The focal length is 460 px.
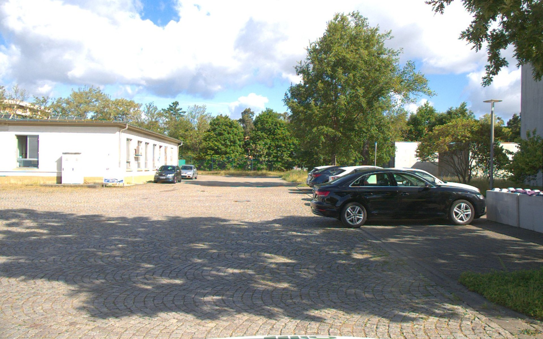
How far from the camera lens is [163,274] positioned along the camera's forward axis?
6.99 metres

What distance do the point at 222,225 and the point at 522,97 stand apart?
25443mm

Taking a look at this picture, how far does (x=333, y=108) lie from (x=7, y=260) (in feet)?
80.3

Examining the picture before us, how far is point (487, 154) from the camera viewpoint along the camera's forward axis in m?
24.2

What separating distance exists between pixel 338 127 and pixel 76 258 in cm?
2605

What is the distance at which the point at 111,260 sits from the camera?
8.14 m

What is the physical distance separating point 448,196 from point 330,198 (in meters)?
3.04

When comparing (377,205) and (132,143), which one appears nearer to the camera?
(377,205)

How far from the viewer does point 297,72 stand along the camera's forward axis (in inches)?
1301

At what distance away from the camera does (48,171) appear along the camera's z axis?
103ft

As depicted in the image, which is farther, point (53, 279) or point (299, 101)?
point (299, 101)

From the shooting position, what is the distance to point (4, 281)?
21.9 ft

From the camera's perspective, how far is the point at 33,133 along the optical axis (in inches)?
1233

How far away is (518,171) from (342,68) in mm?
14069

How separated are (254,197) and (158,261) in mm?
15800

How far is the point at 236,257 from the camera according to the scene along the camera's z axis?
8.18m

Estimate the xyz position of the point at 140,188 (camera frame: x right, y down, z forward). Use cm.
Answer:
(-949, 142, 3209)

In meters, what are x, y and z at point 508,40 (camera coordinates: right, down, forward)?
(3.69, -1.91, 7.24)

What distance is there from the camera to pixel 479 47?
7269 millimetres

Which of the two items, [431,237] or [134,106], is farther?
[134,106]

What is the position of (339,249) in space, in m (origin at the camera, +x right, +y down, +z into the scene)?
(1.23, 1.55, 8.89)

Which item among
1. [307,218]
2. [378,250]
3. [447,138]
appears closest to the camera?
[378,250]

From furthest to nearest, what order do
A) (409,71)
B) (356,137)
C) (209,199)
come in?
(409,71) → (356,137) → (209,199)
